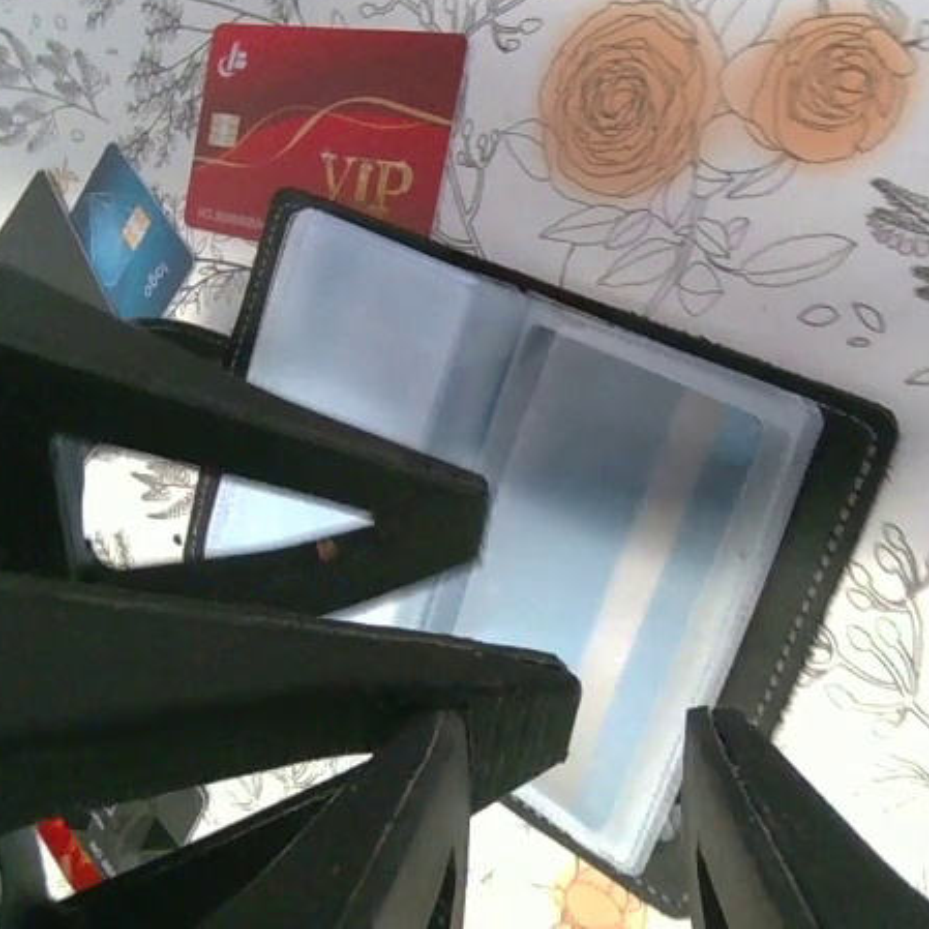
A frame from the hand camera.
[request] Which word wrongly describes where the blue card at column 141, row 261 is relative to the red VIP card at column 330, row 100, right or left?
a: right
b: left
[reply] a: right
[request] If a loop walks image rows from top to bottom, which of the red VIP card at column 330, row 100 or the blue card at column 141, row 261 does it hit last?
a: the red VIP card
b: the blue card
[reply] b: the blue card
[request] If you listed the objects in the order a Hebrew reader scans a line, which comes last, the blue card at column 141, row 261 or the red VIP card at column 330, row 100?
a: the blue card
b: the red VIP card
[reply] a: the blue card
